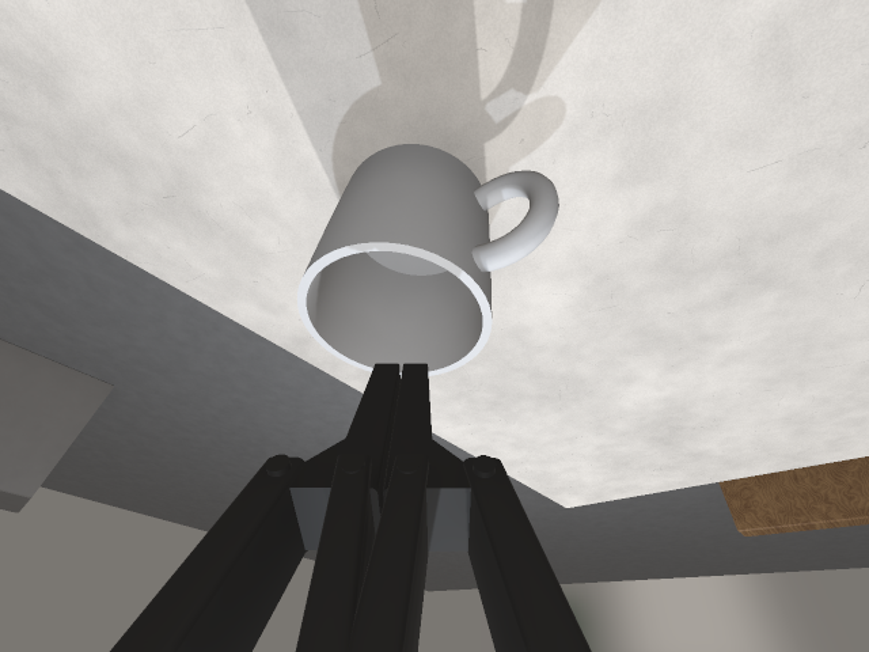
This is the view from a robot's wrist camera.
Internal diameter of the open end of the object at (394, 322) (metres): 0.066 m
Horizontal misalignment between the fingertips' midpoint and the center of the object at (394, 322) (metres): 0.010 m
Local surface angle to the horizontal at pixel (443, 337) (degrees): 90 degrees
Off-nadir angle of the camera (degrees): 48 degrees
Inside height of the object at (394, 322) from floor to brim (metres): 0.065 m
